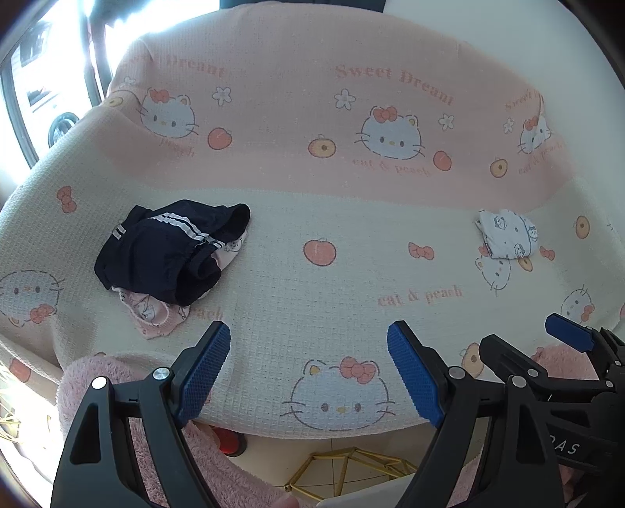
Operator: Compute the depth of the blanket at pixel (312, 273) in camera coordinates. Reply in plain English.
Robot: The blanket at pixel (312, 273) appears at a camera distance of 37.9 cm.
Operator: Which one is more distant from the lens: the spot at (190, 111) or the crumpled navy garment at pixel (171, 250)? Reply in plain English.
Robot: Between the spot at (190, 111) and the crumpled navy garment at pixel (171, 250), the greater distance from the camera belongs to the spot at (190, 111).
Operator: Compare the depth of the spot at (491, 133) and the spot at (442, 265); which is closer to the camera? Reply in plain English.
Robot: When the spot at (491, 133) and the spot at (442, 265) are compared by distance to the camera, the closer is the spot at (442, 265).
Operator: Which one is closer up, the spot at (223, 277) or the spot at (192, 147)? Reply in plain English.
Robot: Of the spot at (192, 147) and the spot at (223, 277), the one nearer the lens is the spot at (223, 277).
